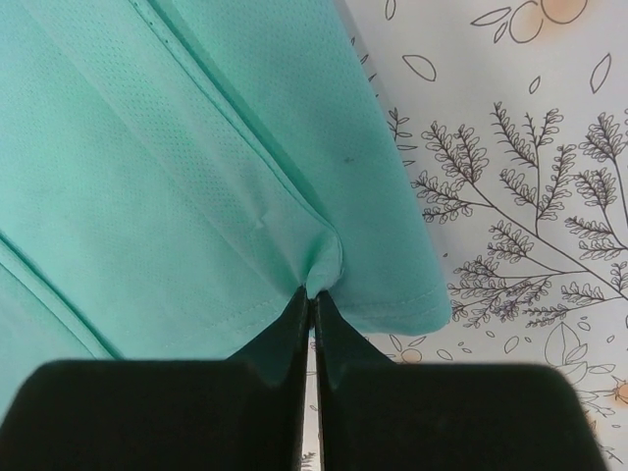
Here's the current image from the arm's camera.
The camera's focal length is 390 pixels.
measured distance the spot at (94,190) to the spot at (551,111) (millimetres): 165
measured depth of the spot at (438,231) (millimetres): 138
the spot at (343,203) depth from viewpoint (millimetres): 139
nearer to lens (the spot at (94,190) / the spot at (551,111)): spot at (551,111)
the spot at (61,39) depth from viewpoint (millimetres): 122
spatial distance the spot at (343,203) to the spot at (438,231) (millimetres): 35
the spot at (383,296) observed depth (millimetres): 157
